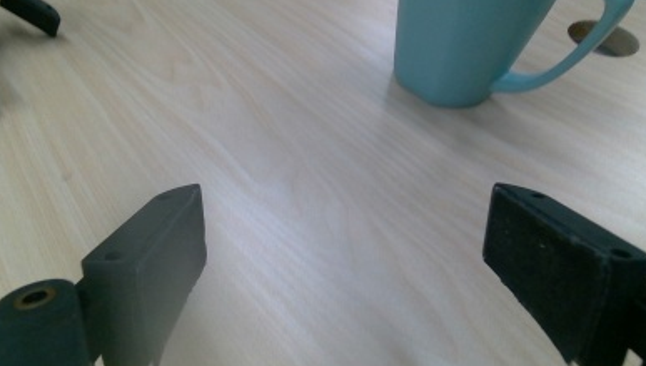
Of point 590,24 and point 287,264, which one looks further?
point 590,24

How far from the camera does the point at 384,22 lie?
0.30 m

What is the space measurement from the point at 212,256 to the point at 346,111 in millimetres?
125

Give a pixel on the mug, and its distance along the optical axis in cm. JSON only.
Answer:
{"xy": [469, 37], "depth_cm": 19.4}

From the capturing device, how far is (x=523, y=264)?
8.5 centimetres

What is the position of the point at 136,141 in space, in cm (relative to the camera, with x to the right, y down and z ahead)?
(-11.7, -2.6, 22.2)

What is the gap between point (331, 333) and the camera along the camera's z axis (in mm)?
159

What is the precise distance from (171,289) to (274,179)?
133mm

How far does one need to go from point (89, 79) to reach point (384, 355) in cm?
26.6

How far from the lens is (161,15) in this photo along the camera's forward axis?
304 mm

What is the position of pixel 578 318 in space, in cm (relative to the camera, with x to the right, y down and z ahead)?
(4.8, 2.6, 7.0)

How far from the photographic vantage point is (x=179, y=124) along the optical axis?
0.23 meters

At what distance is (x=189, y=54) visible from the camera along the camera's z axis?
10.77 inches

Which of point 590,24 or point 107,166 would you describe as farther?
point 590,24

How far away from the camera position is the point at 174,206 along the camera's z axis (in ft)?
0.28

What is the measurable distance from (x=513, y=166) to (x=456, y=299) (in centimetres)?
9.2

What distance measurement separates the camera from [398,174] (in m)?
0.21

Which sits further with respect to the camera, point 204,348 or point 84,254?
point 84,254
